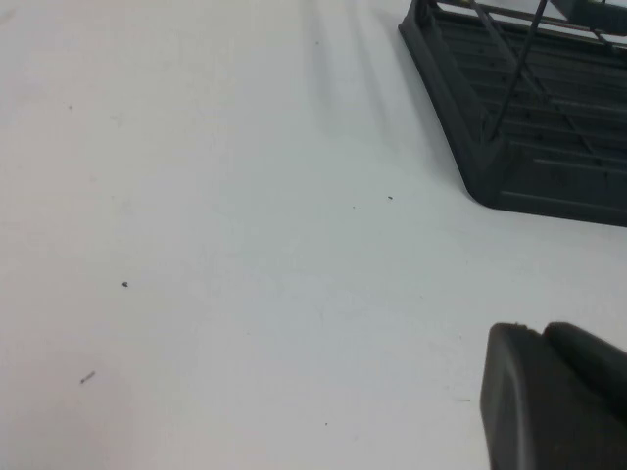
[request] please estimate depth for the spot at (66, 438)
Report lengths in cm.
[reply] 20.5 centimetres
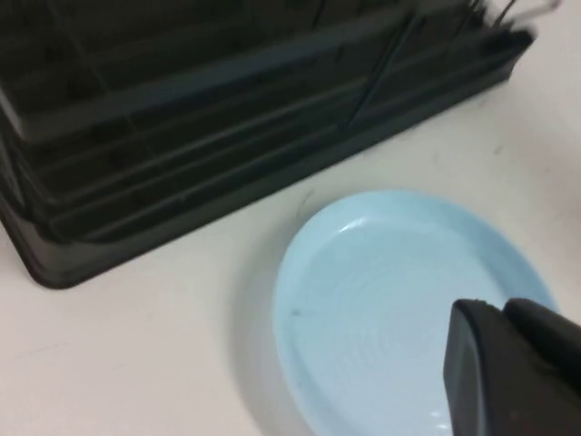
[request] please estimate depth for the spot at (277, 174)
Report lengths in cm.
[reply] 36.2 centimetres
